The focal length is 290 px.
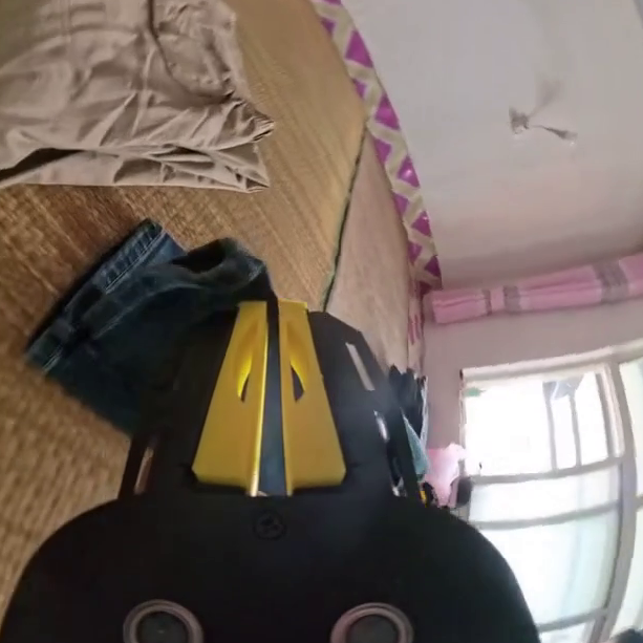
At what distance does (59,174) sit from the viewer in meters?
0.180

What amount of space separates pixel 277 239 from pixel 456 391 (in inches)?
89.03

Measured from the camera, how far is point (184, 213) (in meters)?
0.348

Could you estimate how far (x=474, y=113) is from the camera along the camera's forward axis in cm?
160.1

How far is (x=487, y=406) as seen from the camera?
7.529 feet

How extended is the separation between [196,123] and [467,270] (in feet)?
9.433

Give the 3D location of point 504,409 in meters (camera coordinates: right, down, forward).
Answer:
(1.557, 0.750, 2.234)

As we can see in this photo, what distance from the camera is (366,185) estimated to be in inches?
55.52

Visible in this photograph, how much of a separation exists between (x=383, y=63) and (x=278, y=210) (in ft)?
5.647

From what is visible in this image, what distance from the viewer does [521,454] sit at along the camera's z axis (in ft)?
6.499

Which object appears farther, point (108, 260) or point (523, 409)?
point (523, 409)

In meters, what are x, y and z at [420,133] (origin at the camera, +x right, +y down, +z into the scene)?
(0.746, -1.301, 1.804)

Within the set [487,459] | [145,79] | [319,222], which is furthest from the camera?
[487,459]

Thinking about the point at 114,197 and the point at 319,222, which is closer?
the point at 114,197

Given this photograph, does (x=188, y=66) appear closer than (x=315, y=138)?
Yes

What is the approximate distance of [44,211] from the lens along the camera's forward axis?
0.593ft

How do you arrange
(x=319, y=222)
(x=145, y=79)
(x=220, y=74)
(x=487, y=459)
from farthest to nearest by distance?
(x=487, y=459)
(x=319, y=222)
(x=220, y=74)
(x=145, y=79)

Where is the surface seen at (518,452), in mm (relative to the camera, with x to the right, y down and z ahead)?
(1604, 1051, 2000)

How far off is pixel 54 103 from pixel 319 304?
62.5 cm

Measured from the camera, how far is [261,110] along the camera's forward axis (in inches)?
21.66

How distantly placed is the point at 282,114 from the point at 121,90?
567 millimetres

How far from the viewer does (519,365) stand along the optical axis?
2198mm

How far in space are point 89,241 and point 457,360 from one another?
2671mm
